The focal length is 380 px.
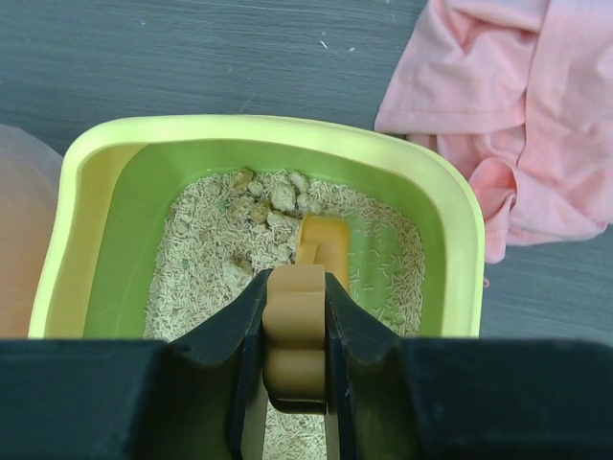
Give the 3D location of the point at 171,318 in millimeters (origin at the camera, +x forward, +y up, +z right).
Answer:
(335, -75, -115)

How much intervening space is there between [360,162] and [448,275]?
7.2cm

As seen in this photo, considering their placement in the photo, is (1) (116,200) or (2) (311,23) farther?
(2) (311,23)

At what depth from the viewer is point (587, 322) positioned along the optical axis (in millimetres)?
301

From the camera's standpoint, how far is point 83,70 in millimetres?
386

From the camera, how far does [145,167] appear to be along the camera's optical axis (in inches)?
11.63

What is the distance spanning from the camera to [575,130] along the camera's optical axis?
0.274m

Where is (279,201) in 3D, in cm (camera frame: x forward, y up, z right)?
(32.3, 2.8, -1.9)

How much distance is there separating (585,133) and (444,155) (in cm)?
9.7

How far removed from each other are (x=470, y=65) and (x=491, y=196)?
3.93 inches

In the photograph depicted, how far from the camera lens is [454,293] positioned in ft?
0.602

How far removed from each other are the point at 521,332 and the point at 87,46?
496 millimetres

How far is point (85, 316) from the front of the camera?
0.907ft

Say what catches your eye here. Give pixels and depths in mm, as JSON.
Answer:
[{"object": "litter box", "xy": [462, 235], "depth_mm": 177}, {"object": "scoop", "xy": [322, 244], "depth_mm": 234}]

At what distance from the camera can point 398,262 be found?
316 millimetres

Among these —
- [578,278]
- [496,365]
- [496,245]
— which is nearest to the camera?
[496,365]

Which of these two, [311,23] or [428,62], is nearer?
[428,62]

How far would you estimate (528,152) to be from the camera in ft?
0.995
